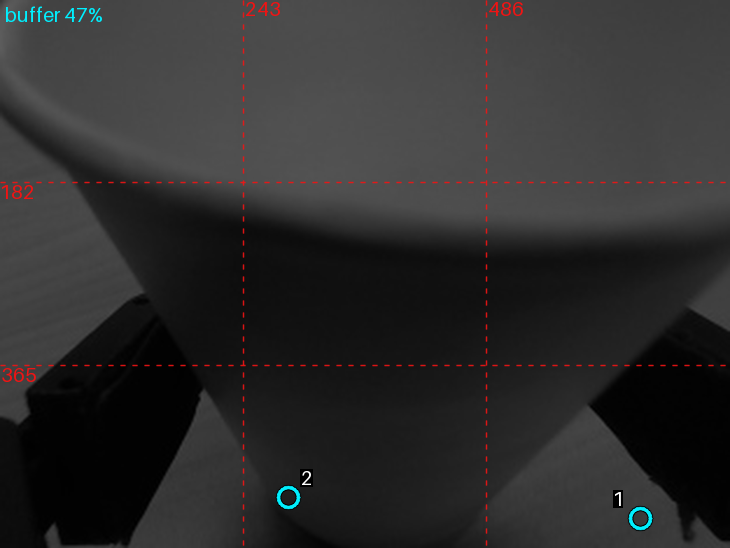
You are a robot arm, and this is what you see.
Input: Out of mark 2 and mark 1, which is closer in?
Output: mark 2
